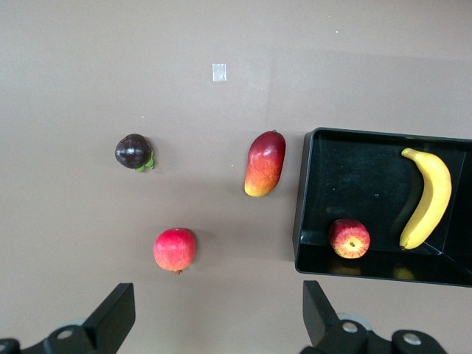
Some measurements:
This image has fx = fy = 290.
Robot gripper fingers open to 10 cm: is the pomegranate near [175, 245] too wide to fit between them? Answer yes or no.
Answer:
no
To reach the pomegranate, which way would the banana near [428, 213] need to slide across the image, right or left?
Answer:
left
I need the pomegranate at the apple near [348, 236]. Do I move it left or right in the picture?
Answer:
right
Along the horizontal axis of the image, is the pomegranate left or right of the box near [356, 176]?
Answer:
left
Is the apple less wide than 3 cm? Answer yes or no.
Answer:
no
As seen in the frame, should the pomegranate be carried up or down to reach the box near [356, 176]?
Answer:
up
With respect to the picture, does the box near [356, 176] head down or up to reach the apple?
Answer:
down
